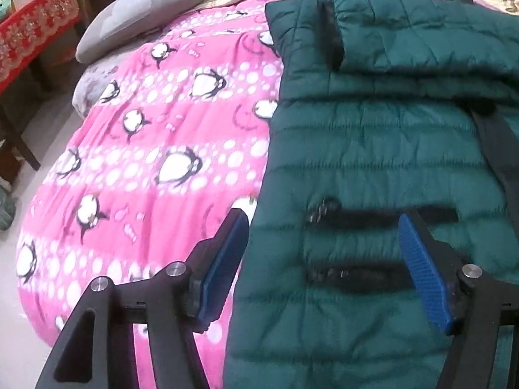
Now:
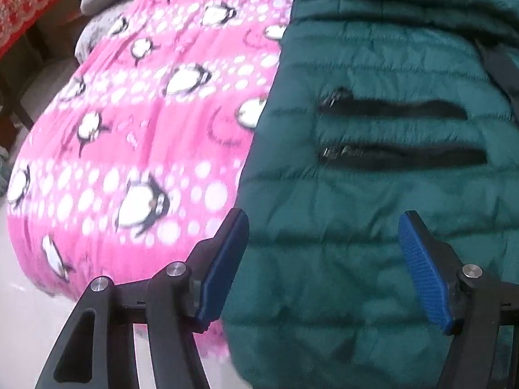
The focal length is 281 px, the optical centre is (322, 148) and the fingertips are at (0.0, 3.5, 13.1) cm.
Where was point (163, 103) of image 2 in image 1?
[156, 194]
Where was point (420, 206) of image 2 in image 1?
[400, 329]
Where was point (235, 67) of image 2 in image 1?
[225, 154]
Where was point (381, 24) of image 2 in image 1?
[373, 103]
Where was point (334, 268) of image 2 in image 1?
[320, 381]
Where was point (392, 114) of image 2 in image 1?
[380, 226]
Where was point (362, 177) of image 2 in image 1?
[347, 299]
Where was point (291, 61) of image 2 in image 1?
[278, 162]
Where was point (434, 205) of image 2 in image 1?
[414, 327]
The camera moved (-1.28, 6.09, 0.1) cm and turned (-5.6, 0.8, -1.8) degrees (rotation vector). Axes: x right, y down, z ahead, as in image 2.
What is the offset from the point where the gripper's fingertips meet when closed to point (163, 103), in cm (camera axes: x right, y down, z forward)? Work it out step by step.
In image 1: (156, 194)
Lens distortion: too large to triangulate
Depth by eye: about 24.4 cm
Right of the camera: about -15.8 cm
Down from the camera: about -4.4 cm
Offset = (right, down, depth) - fingertips = (-15.8, -4.4, 24.4) - (0.0, 3.5, 13.1) = (-15.8, -7.9, 11.3) cm
Would closing now pinch that exact spot? no
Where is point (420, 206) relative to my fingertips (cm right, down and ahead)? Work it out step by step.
In image 1: (400, 329)
Lens distortion: too large to triangulate
Depth by eye: about 14.2 cm
Right of the camera: about 5.3 cm
Down from the camera: about 3.1 cm
Offset = (right, down, depth) - fingertips = (5.3, 3.1, 14.2) - (0.0, 3.5, 13.1) = (5.3, -0.4, 1.1) cm
Would closing now pinch that exact spot? no
